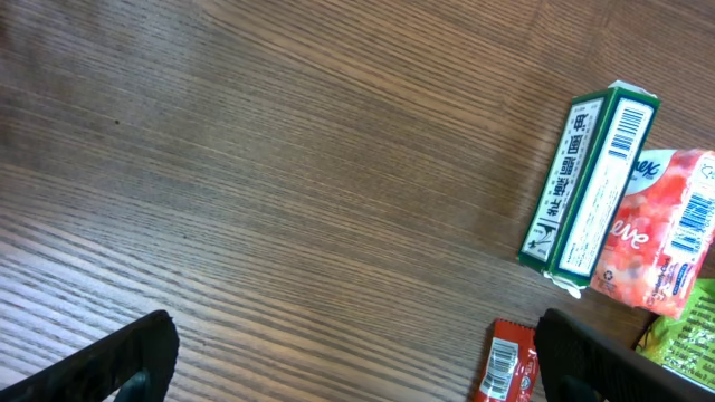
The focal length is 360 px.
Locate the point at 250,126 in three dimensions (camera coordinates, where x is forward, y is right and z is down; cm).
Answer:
(18.4, -5.5, -3.8)

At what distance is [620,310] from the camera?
216mm

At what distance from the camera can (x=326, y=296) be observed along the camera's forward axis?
0.20 meters

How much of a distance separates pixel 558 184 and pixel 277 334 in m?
0.17

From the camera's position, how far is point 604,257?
175 mm

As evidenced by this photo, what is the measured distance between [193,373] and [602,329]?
23.8cm

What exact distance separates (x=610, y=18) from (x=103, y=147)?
0.903 feet

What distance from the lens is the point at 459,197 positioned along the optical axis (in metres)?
0.20

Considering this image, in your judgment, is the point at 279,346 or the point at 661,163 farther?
the point at 279,346

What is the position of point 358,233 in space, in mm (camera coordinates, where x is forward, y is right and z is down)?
(195, 0, 17)

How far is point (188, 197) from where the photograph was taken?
0.608 ft

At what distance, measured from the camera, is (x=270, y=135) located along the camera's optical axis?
18.6cm

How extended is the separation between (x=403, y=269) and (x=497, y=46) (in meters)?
0.13

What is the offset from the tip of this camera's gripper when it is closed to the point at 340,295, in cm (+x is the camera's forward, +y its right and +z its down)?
(10.3, -0.9, 1.7)

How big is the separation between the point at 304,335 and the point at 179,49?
0.528ft

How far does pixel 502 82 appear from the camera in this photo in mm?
194

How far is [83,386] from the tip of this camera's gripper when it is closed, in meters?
0.06

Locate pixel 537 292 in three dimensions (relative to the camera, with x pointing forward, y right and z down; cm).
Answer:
(20.9, 10.4, 5.2)

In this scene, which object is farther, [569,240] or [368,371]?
[368,371]

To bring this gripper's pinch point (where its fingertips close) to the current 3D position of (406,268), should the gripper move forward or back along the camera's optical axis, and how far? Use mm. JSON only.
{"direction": "forward", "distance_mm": 105}

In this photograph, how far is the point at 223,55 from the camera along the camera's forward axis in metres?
0.18

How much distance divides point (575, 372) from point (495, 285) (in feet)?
0.43

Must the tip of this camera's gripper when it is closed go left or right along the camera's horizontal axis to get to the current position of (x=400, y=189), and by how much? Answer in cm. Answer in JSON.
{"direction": "right", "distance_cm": 2.3}

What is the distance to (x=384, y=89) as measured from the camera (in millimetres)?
189

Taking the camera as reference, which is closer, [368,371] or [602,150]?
[602,150]
